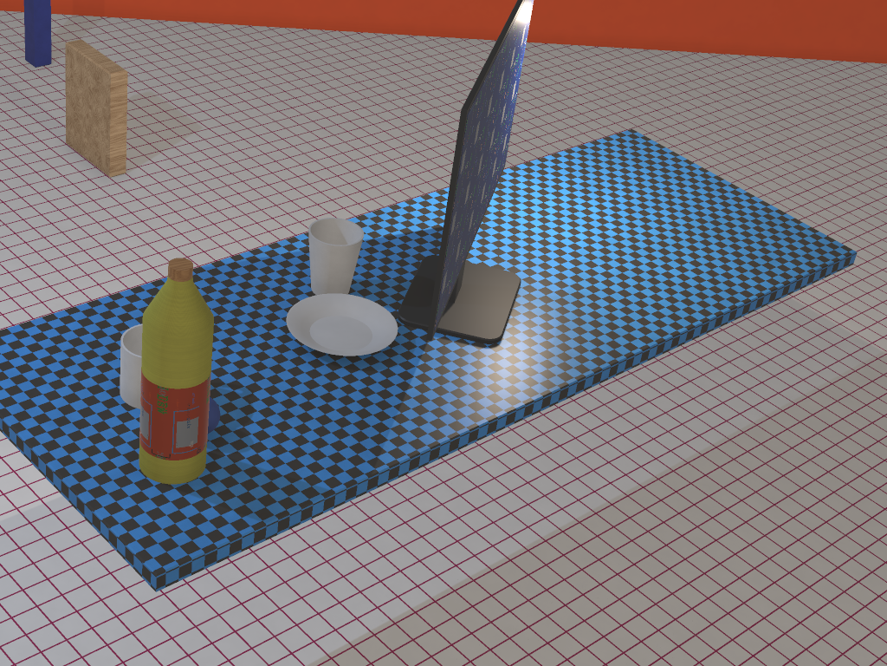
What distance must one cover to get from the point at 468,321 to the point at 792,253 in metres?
0.70

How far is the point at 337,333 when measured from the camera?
2296 millimetres

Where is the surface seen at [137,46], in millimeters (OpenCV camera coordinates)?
(-927, -866, 4529)

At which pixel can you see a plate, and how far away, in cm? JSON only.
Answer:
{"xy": [341, 324], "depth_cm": 231.7}

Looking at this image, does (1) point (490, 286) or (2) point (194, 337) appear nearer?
(2) point (194, 337)

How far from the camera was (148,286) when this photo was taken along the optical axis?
7.684 ft

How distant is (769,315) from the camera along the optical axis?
3704mm

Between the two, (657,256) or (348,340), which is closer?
(348,340)

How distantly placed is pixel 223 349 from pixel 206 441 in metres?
0.28

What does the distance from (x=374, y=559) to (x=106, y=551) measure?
0.49 meters

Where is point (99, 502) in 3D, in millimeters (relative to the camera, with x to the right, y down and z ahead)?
(-440, 216, 1912)

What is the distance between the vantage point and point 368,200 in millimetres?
3919

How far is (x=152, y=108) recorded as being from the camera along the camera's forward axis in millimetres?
4195

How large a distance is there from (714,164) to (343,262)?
228.3 cm

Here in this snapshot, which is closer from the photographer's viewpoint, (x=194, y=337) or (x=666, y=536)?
(x=194, y=337)

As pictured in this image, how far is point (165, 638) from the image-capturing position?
254.7cm

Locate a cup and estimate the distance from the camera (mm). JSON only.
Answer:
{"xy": [333, 254], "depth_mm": 2323}

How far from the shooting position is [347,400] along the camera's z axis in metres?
2.16

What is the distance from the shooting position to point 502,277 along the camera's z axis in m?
2.49
